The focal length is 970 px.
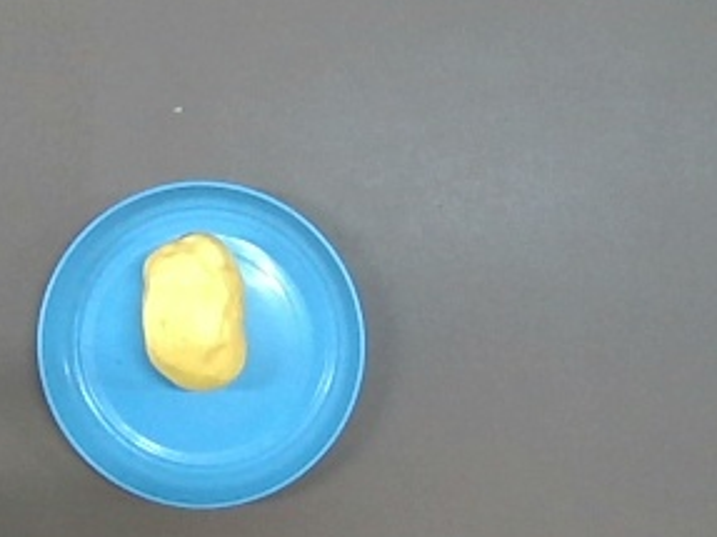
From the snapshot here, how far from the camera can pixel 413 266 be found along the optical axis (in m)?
0.602

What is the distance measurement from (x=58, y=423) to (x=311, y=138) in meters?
0.237

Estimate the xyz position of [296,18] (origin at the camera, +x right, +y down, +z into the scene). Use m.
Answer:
(-0.039, -0.151, 0.597)

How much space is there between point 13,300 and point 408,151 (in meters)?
0.261

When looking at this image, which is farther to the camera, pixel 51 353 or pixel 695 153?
pixel 695 153

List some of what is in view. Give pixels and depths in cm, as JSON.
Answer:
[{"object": "potato", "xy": [193, 313], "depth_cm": 54.8}, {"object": "plate", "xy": [303, 388], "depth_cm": 58.9}]

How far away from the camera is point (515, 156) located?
60.5 cm

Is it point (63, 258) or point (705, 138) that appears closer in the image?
point (63, 258)

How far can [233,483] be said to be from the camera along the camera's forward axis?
1.909 feet

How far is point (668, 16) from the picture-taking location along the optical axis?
61.0cm

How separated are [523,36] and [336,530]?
0.325 m

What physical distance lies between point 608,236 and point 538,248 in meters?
0.043

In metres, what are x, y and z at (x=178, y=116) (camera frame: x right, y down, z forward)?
(-0.111, -0.093, 0.593)

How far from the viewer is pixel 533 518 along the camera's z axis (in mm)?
607

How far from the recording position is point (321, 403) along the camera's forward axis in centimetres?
58.6

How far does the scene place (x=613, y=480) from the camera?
610 mm

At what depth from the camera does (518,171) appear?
606 mm
